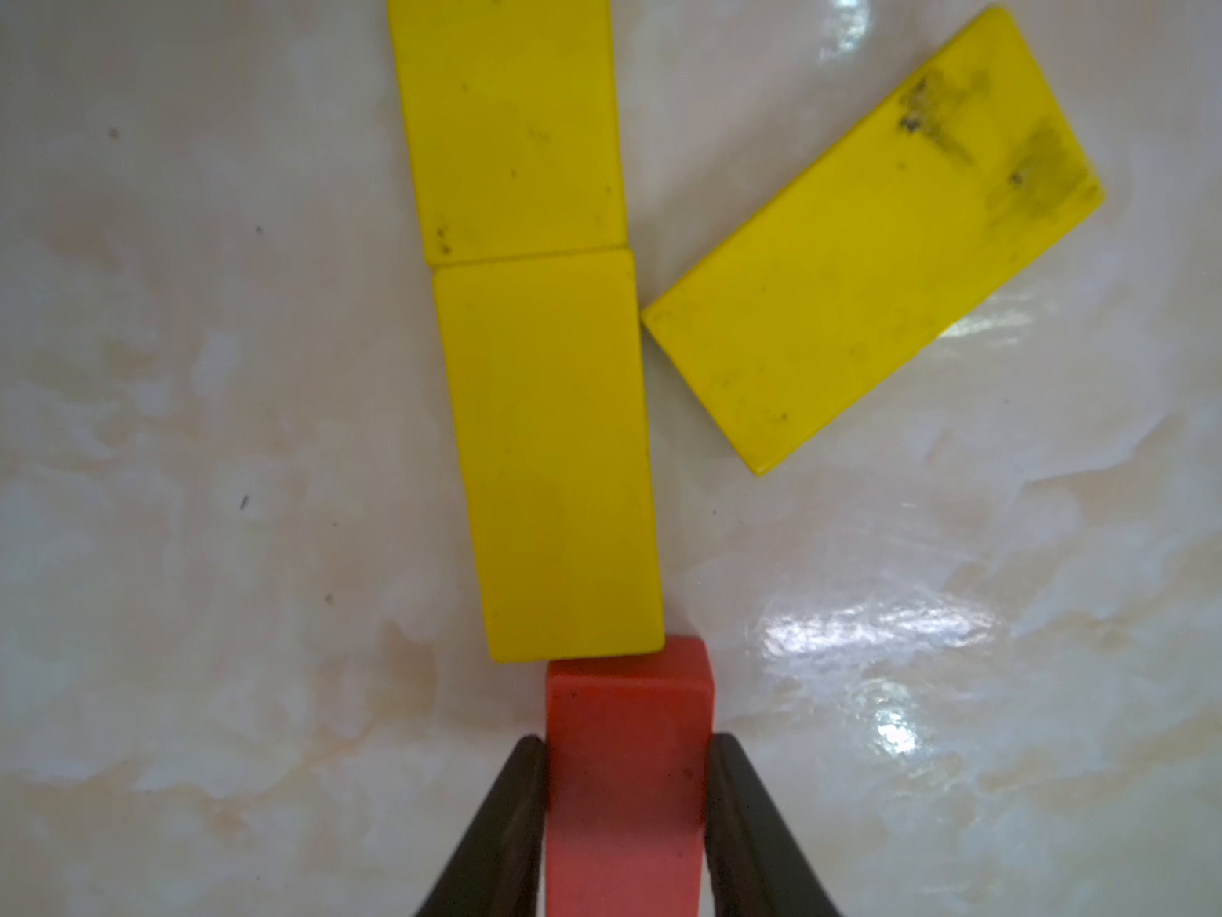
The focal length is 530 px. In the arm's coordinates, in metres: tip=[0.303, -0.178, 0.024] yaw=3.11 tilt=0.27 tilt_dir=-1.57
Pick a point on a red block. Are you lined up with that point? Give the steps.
Red block: at (626, 782)
Going straight down, the gripper lands at: (629, 760)
Gap right in the image ≈ 0.000 m
Gap up in the image ≈ 0.000 m
Image right, in the arm's axes = (cos(yaw), sin(yaw)) = (cos(3.11), sin(3.11)) = (-1.000, 0.032)
Image up, in the arm's axes = (-sin(yaw), cos(yaw)) = (-0.032, -1.000)
Move = gap right × image right + gap up × image up = 0.000 × (-1.000, 0.032) + 0.000 × (-0.032, -1.000) = (0.000, 0.000) m
Target = tip + move = (0.303, -0.178) + (0.000, 0.000) = (0.303, -0.178) m
Distance to move = √(0.000² + 0.000²) = 0.000 m
Lined up (within 0.02 m)? 0.000 < 0.02, so yes
